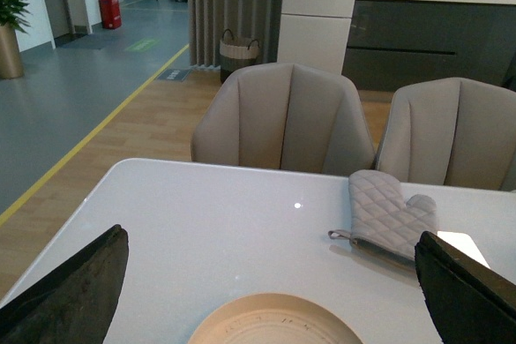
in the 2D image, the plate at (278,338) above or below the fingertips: below
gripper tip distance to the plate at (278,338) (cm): 39.3
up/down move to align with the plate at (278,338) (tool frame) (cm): 33.8 down
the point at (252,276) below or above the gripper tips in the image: below
